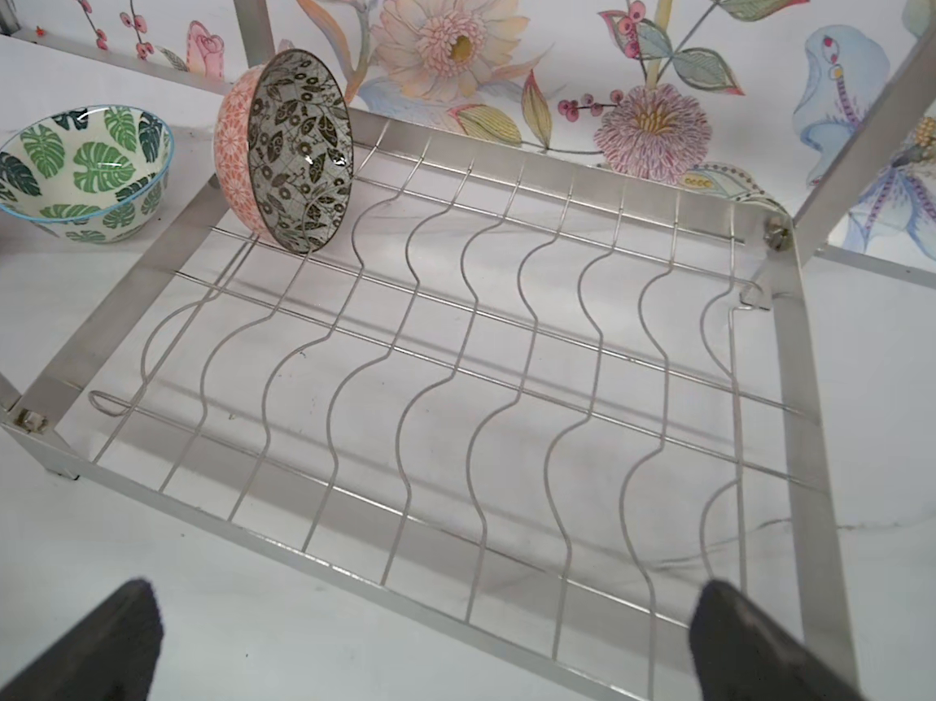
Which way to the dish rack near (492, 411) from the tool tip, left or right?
That's right.
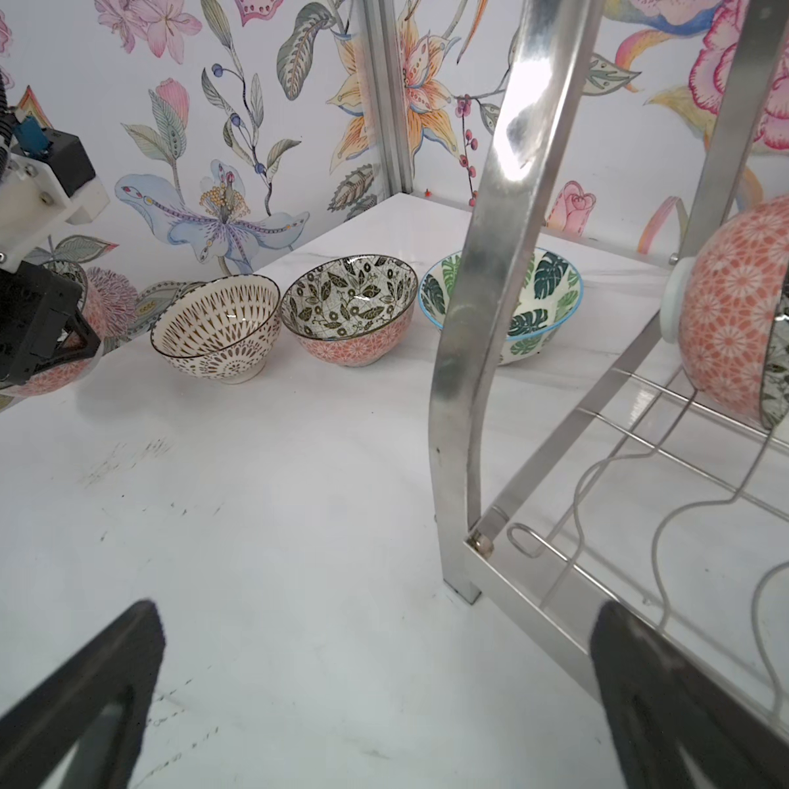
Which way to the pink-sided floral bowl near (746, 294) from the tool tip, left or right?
That's right.
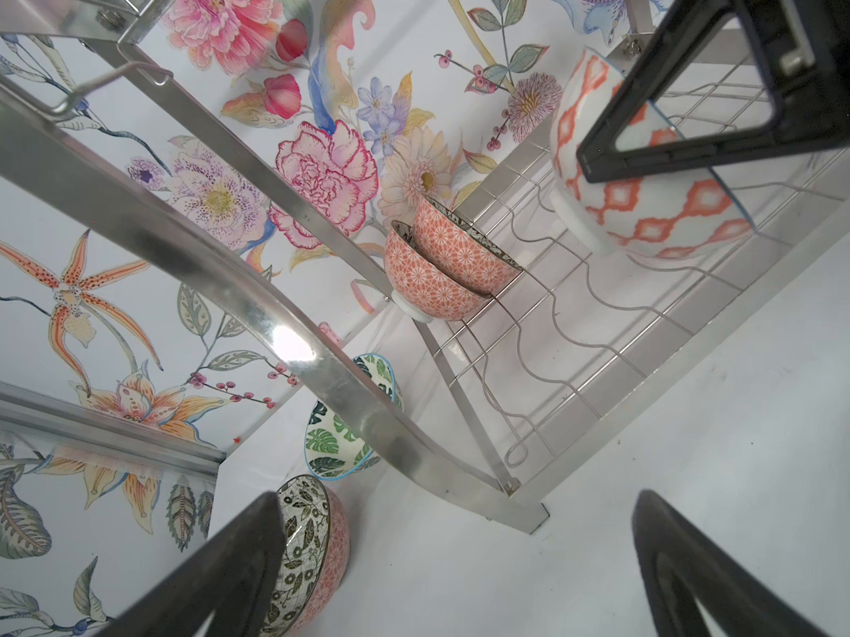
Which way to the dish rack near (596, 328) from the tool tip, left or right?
That's right.
